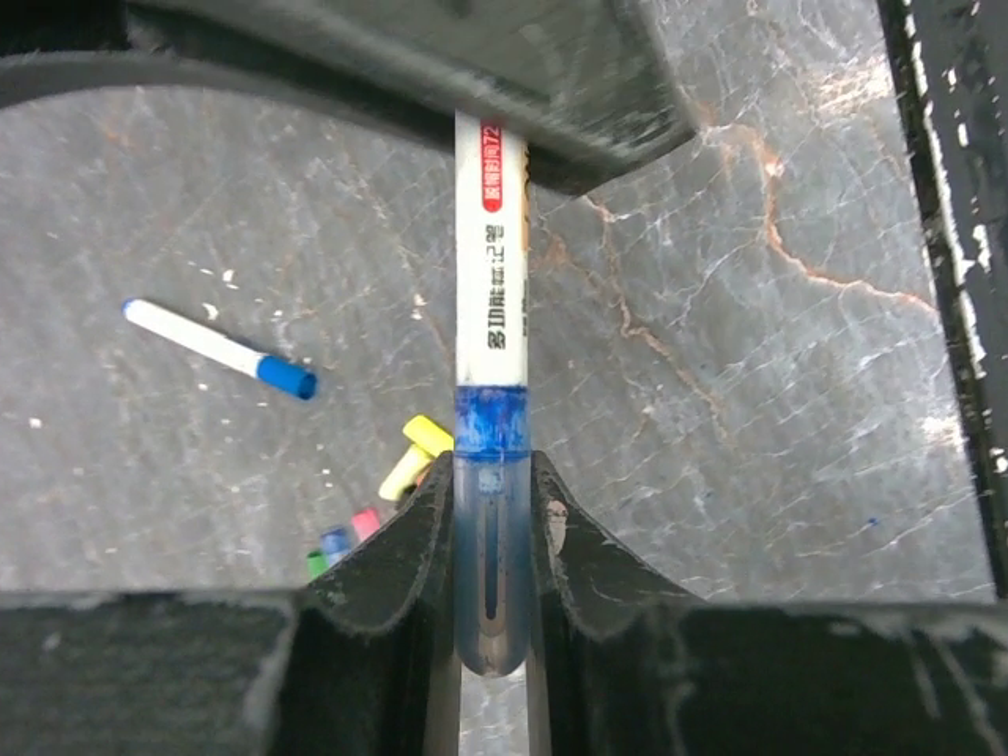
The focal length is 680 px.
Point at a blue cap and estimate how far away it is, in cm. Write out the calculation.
Position in the image: (285, 377)
Opposite edges: (257, 364), (315, 389)
Size in pixels = sqrt((315 - 257)**2 + (389 - 364)**2) = 63 px
Actual size ~ 3.5 cm
Distance from the camera = focal length * actual size / size in pixels = 680 * 3.5 / 63 = 37.8 cm
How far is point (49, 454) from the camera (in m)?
0.48
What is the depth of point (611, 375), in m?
0.29
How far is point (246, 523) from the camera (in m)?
0.40
